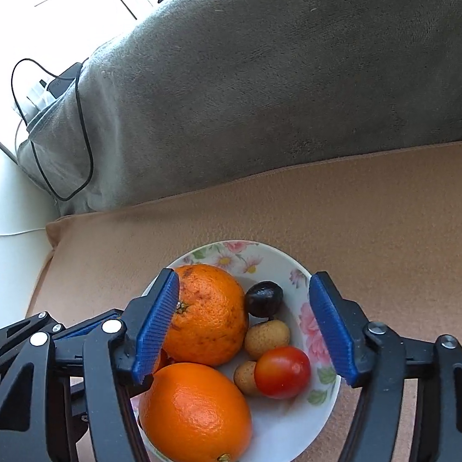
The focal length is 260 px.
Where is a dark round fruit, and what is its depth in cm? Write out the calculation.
Pixel: (262, 297)
Endpoints: (244, 299), (282, 299)
Size in the image = 282 - 244 = 38 px
Actual size ≈ 2.3 cm
Distance from the camera = focal length * actual size / size in the image = 260 * 2.3 / 38 = 15.7 cm
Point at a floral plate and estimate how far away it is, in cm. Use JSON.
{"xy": [286, 427], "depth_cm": 11.0}
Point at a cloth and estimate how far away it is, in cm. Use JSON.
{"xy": [461, 240], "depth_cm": 12.9}
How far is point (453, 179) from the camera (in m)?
0.149
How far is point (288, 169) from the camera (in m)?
0.237
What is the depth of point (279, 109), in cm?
18.1
